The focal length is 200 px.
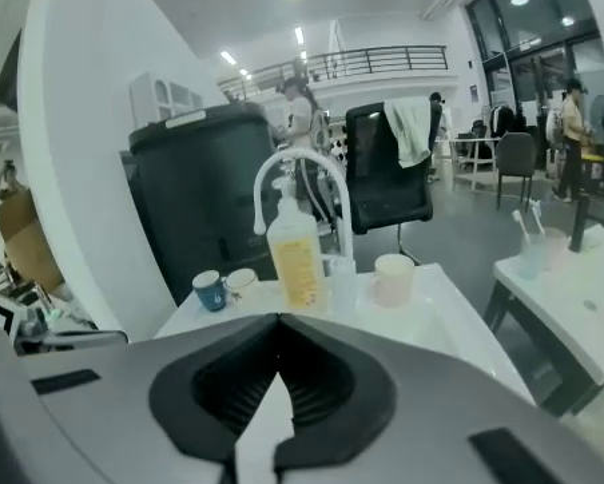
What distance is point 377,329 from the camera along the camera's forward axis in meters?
0.401

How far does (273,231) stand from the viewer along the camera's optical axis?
1.255 ft

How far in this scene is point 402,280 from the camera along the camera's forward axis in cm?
40.3

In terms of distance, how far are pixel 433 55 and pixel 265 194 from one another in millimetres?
6963

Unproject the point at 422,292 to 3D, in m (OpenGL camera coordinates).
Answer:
(0.283, -0.121, -0.443)

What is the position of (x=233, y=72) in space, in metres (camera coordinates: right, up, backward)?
(-1.876, 4.757, -4.335)

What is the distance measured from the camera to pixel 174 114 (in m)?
1.528

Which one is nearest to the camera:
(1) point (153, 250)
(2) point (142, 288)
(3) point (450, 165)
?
(2) point (142, 288)

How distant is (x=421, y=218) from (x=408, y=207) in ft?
0.327

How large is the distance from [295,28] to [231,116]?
6129mm

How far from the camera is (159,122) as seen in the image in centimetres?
45.6

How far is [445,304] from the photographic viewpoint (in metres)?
0.391

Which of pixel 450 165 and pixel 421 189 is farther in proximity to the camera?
pixel 450 165

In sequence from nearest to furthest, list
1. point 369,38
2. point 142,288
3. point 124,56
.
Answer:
point 142,288 → point 124,56 → point 369,38

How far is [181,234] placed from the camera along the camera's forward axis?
0.657 m

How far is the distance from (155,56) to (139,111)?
87.9 cm

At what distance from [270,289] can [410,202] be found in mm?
882

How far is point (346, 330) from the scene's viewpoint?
0.091m

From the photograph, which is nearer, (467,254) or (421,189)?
(421,189)

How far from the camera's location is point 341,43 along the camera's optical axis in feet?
13.062

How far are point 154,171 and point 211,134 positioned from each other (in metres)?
0.243

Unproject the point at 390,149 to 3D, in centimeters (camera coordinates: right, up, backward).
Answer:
(42.2, 42.0, -84.7)

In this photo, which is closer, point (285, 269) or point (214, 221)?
point (285, 269)
